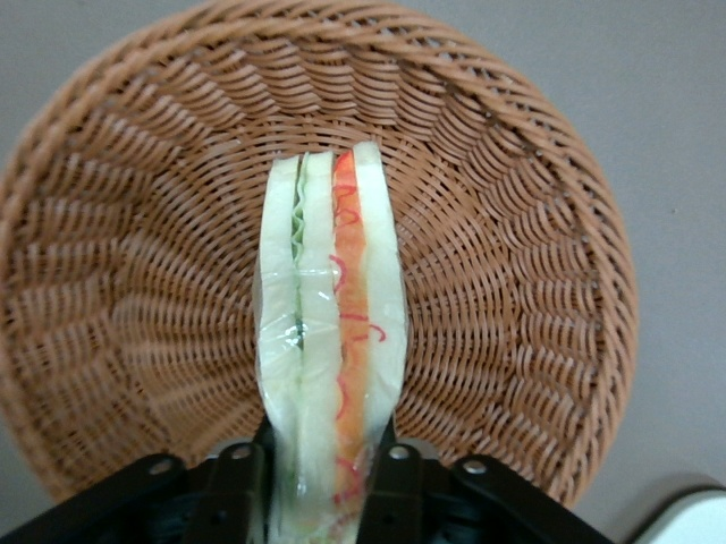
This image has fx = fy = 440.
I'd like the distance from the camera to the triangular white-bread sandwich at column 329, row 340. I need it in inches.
5.4 inches
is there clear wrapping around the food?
yes, clear plastic
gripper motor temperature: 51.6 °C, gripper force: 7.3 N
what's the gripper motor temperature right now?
51.6 °C
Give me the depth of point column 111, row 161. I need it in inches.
7.9 inches
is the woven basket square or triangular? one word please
round
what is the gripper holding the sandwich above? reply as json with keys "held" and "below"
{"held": "sandwich", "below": "wicker basket"}
